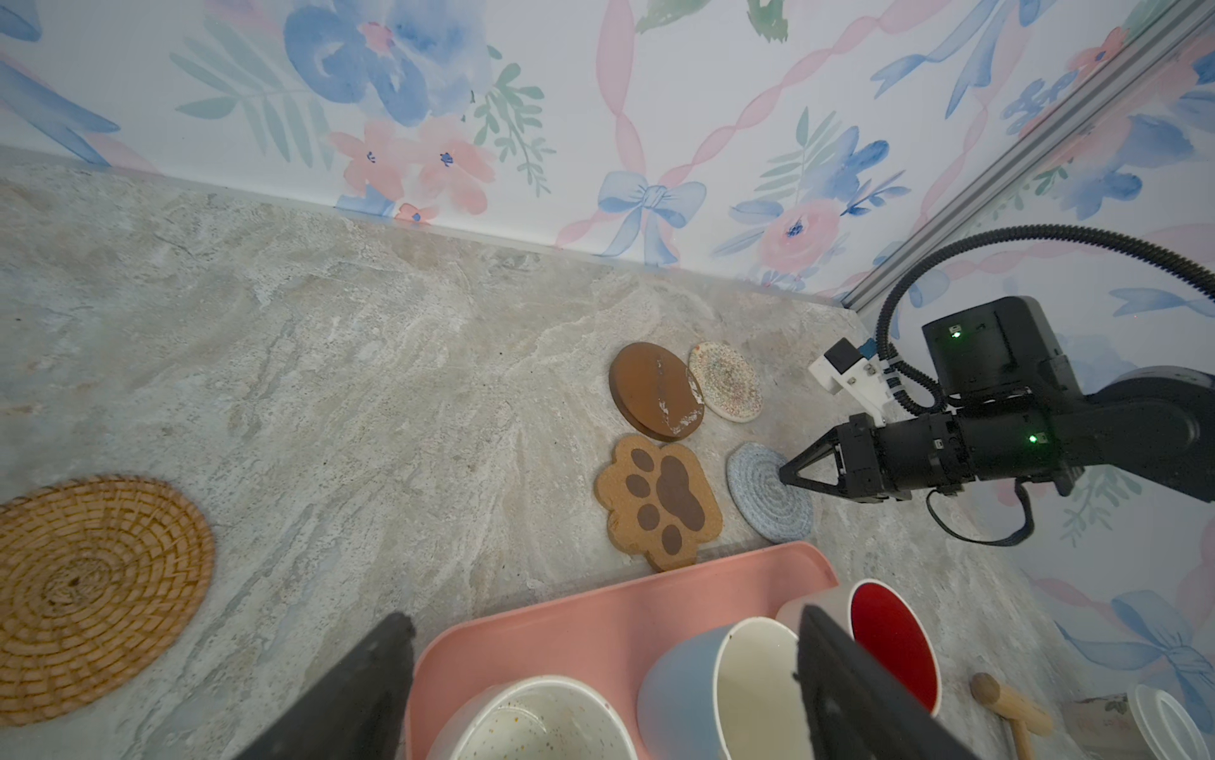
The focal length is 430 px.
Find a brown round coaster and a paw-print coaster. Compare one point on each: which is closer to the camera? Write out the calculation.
Brown round coaster: at (655, 391), depth ≈ 42.8 cm
Paw-print coaster: at (655, 494), depth ≈ 36.9 cm
Depths: 36.9 < 42.8
Closer to the camera: paw-print coaster
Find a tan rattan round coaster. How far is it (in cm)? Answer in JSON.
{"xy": [107, 547], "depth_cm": 21.9}
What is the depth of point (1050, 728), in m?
0.405
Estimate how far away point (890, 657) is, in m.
0.328
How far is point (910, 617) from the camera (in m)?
0.318
